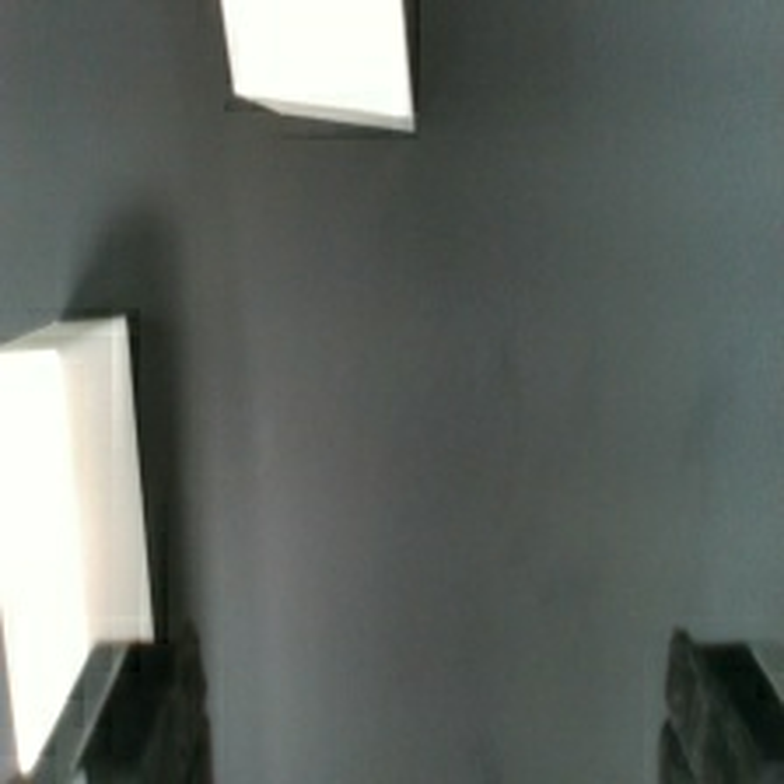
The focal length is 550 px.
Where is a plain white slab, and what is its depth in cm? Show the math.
Location: (337, 61)
Endpoints: (232, 64), (407, 64)
Apparent span = 407 − 232 = 175 px
True span ≈ 3.5 cm
Depth = focal length × true span ÷ apparent span = 550 × 3.5 ÷ 175 = 11.0 cm
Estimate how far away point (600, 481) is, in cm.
15.4
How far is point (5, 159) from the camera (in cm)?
15.2
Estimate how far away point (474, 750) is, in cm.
16.5
